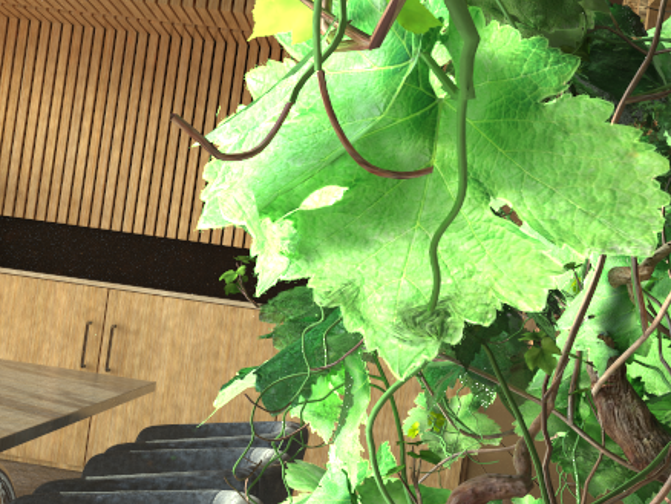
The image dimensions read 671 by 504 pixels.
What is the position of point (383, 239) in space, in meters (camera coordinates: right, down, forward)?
(0.01, 0.00, 0.30)

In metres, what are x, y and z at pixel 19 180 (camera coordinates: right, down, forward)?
(-2.32, -0.53, 9.80)

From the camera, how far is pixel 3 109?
962 cm

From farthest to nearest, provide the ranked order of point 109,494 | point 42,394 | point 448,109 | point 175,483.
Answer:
point 42,394
point 175,483
point 109,494
point 448,109

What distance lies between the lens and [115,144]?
31.4ft

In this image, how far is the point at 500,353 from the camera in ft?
4.51

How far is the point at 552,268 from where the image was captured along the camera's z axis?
31 cm

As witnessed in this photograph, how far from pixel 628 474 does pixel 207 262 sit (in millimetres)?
8778

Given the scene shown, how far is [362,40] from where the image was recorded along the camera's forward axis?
0.25 meters

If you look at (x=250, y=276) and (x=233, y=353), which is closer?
(x=233, y=353)

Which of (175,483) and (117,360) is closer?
(175,483)

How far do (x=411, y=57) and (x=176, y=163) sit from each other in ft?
31.4

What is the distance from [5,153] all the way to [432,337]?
9.64m

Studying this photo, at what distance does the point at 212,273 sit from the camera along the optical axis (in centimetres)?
973

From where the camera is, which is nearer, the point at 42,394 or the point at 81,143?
the point at 42,394

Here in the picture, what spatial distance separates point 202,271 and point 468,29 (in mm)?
9569

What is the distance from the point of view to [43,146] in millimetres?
9604

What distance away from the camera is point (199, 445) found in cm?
428

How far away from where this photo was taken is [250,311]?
891 cm

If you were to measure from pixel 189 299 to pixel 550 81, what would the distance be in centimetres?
870

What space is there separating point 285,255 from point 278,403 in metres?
0.48

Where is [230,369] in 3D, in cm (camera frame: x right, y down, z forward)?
(-69, 77, 890)

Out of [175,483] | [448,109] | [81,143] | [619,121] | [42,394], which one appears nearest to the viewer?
[448,109]
